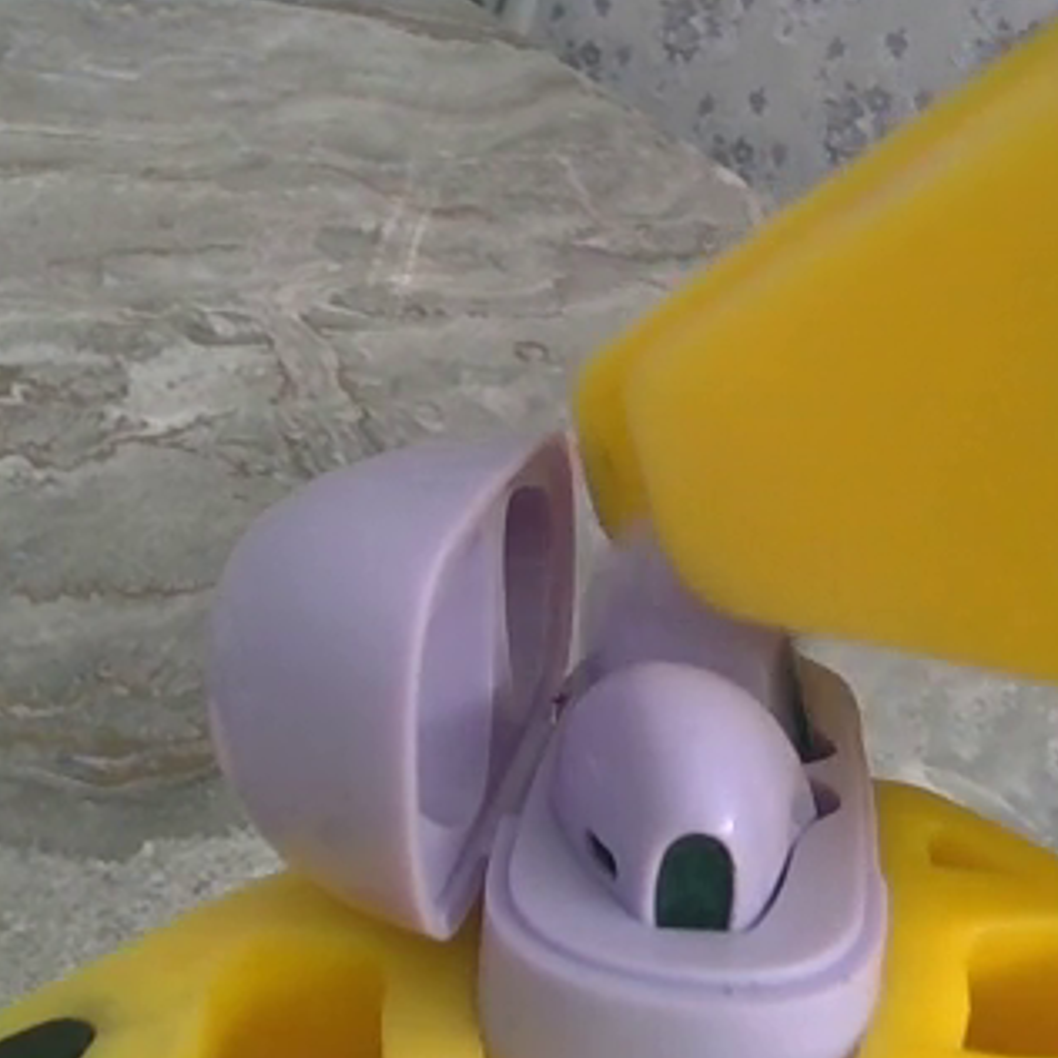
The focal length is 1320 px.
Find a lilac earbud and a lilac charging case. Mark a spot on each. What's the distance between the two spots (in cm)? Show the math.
Lilac earbud: pixel (681, 795), depth ≈ 6.1 cm
Lilac charging case: pixel (393, 634), depth ≈ 6.0 cm
Difference across the image ≈ 1.5 cm
Depth difference = 6.1 - 6.0 = 0.1 cm
Distance = √(difference across the image² + depth difference²) = √(1.5² + 0.1²) = 1.5 cm
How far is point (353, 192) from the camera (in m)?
0.500
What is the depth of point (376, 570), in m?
0.063
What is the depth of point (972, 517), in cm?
6.5
